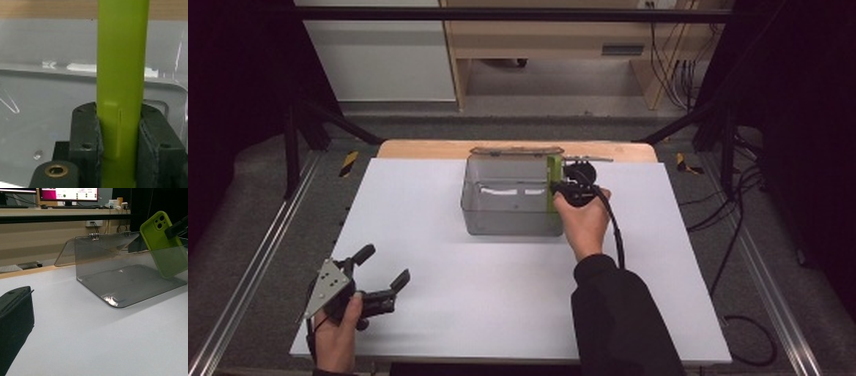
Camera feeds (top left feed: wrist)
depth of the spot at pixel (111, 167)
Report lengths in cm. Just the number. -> 9.3
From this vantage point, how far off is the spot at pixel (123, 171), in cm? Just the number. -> 9.2
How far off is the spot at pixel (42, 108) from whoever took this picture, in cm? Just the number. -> 25.2
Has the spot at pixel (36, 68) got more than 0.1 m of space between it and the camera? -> Yes
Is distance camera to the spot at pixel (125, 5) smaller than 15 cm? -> Yes
